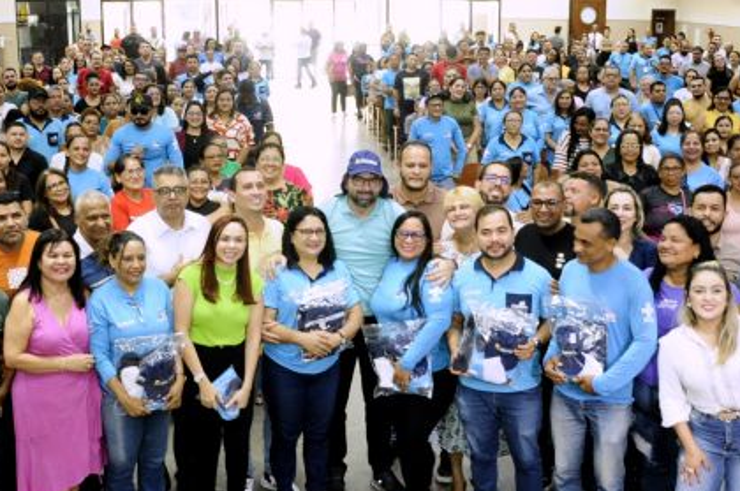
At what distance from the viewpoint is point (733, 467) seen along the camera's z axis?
4.16 meters

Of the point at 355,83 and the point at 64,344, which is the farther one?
the point at 355,83

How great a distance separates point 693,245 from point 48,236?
9.31 feet

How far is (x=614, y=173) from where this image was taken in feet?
24.6

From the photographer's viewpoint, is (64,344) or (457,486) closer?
(64,344)

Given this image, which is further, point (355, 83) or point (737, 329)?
point (355, 83)

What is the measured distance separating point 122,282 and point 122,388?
1.55ft

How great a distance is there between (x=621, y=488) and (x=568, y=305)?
87 centimetres

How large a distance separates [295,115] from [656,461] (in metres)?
18.3

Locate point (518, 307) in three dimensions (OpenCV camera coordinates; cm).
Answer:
(67, 28, 456)

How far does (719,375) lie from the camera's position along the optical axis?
160 inches

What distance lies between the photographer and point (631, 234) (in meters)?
5.11

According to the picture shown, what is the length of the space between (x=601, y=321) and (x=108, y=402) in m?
2.24

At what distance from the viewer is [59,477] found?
4.51 meters

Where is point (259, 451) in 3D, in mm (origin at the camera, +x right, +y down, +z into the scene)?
(-676, 1265, 6145)

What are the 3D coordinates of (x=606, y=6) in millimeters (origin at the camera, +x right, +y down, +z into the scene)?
(6816, -6874, 29655)

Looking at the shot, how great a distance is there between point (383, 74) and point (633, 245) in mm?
12899

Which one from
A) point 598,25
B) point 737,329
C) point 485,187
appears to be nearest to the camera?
point 737,329

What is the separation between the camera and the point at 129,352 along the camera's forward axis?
14.6ft

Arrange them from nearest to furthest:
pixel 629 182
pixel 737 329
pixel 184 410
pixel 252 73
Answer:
pixel 737 329 → pixel 184 410 → pixel 629 182 → pixel 252 73

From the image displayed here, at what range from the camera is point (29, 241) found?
5.24m

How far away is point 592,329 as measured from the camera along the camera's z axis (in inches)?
173

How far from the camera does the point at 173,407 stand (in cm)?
463
